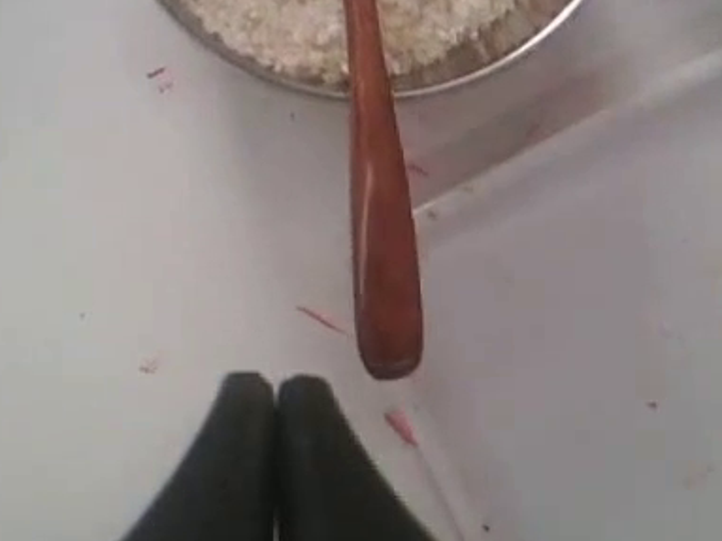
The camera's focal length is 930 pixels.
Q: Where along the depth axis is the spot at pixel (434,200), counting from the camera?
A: 29.9 centimetres or so.
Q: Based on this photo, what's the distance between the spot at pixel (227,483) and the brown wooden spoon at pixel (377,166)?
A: 12.9 centimetres or so.
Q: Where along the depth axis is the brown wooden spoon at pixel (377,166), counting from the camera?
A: It's roughly 21.1 centimetres from the lens.
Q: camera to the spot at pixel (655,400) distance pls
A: About 31.3 centimetres from the camera.
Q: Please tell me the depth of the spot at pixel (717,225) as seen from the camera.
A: About 31.5 centimetres from the camera.
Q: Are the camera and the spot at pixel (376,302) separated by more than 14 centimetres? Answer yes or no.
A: Yes.
